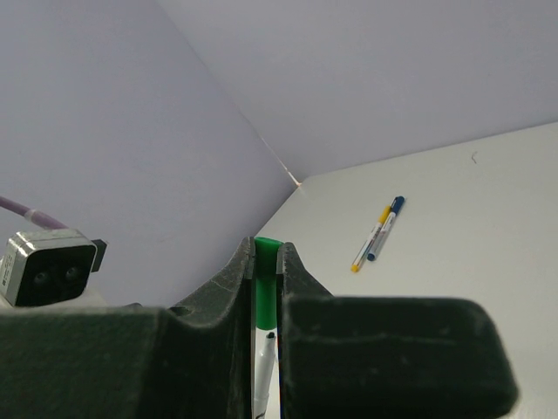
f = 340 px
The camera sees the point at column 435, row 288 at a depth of 39.7 centimeters.
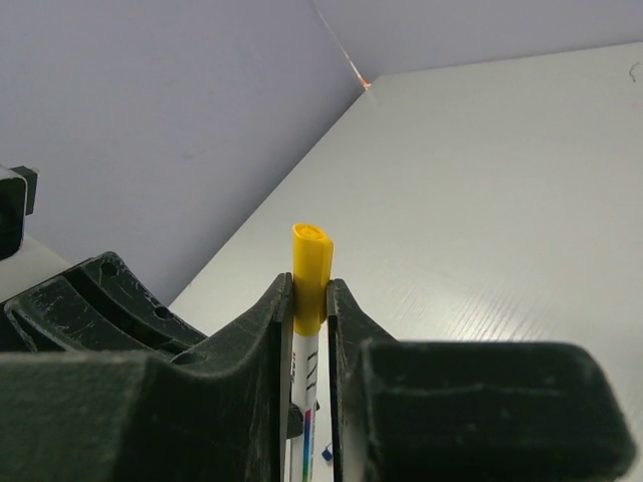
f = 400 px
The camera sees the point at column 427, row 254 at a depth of 43.5 centimeters.
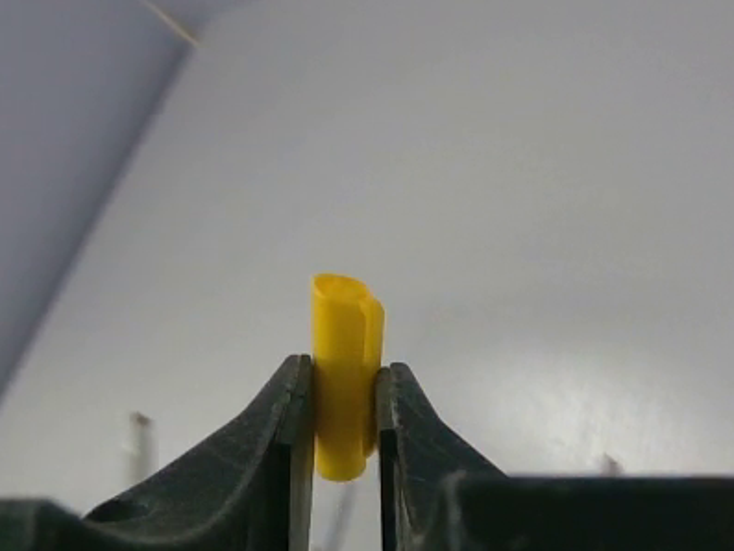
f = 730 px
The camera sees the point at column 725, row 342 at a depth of 28.1 centimeters.
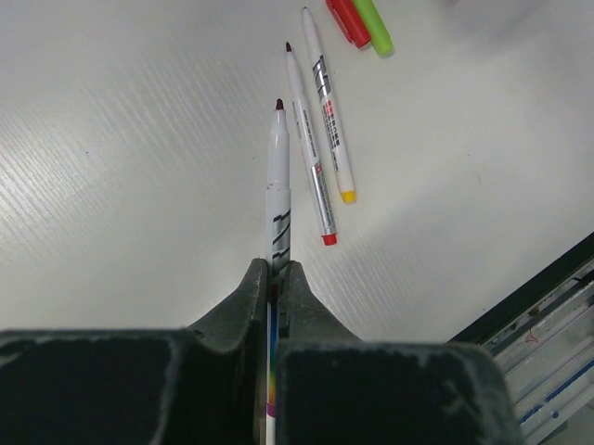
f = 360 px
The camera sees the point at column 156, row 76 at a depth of 22.0 centimeters.
